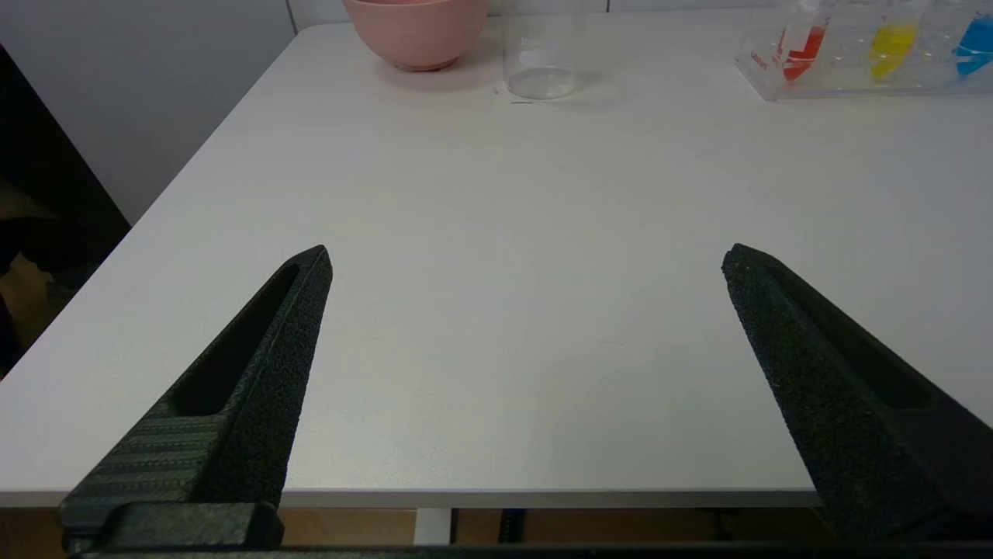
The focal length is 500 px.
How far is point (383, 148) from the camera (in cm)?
40.9
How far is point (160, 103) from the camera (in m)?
0.732
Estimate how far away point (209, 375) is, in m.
0.081
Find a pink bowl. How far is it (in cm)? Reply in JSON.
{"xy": [419, 32], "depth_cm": 46.0}
